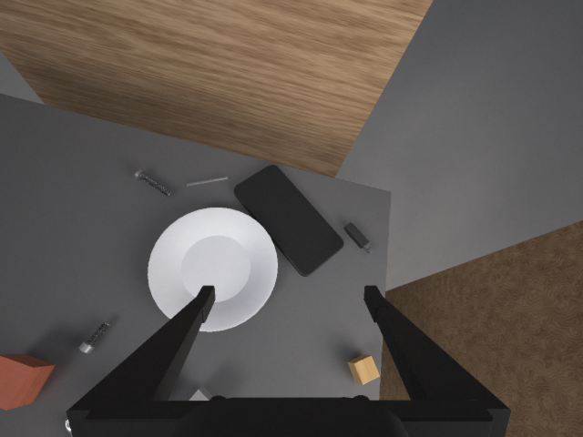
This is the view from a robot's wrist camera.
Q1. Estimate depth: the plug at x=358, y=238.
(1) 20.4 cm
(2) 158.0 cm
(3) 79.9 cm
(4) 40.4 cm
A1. 4

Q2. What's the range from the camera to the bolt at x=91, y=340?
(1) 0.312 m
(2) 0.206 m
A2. 1

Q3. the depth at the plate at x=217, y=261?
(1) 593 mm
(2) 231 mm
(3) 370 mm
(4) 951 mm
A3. 3

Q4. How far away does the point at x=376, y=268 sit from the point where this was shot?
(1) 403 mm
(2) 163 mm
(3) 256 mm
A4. 1

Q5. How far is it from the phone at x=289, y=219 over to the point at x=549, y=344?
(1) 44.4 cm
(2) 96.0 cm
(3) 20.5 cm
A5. 1

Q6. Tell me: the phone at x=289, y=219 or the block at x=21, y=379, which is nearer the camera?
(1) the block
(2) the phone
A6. 1

